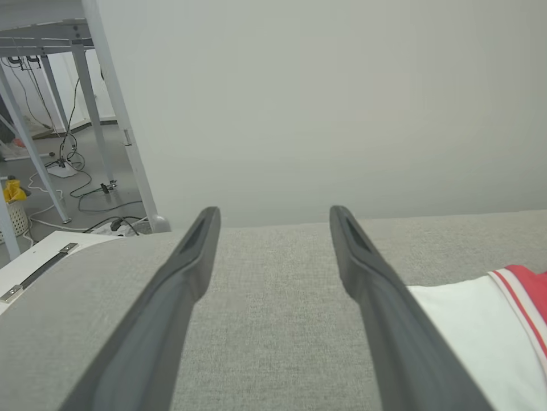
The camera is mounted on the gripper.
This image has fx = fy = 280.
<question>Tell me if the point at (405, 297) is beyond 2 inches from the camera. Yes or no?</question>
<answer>Yes.</answer>
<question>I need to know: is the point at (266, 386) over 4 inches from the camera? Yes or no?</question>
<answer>Yes.</answer>
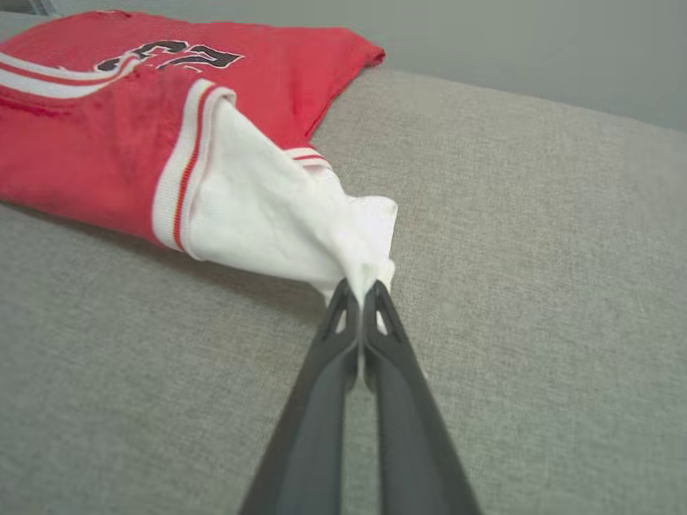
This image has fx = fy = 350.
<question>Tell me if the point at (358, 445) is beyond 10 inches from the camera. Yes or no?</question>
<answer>No.</answer>
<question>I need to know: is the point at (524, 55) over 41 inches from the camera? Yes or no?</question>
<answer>No.</answer>
